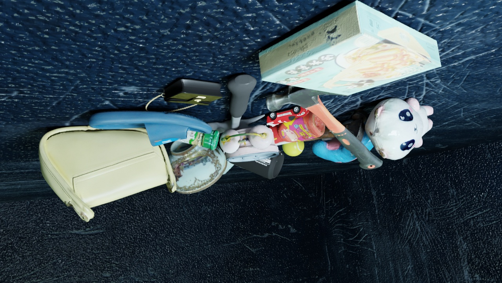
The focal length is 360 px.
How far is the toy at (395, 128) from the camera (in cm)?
80.3
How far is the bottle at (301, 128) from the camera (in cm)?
84.1
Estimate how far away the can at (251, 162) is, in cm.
94.5
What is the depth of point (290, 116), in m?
0.76
